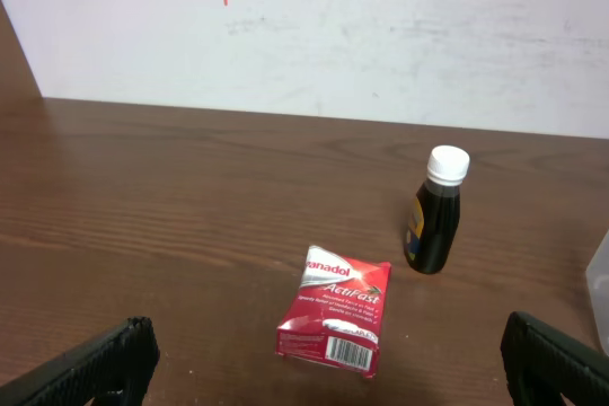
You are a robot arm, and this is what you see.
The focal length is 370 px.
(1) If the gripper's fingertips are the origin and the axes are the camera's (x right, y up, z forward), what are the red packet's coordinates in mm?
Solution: [11, -39, 154]
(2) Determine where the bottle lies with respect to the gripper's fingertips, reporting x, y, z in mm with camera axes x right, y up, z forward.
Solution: [93, 25, 194]
